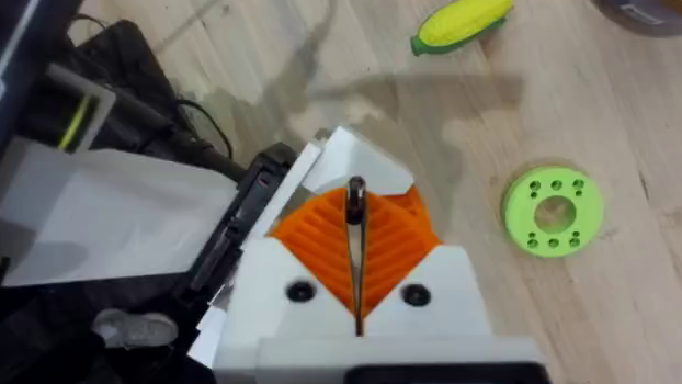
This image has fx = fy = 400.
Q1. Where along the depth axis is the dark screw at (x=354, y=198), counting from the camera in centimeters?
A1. Roughly 17.0 cm.

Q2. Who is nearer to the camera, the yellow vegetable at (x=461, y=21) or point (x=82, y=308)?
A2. That would be the yellow vegetable at (x=461, y=21).

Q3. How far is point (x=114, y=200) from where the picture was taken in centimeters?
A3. It's 16.5 cm away.

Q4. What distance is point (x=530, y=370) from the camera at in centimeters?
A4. Estimated at 9.2 cm.

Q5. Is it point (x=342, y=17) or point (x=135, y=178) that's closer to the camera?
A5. Point (x=135, y=178) is closer to the camera.

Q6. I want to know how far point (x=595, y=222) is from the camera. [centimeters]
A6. 37.2 cm from the camera.

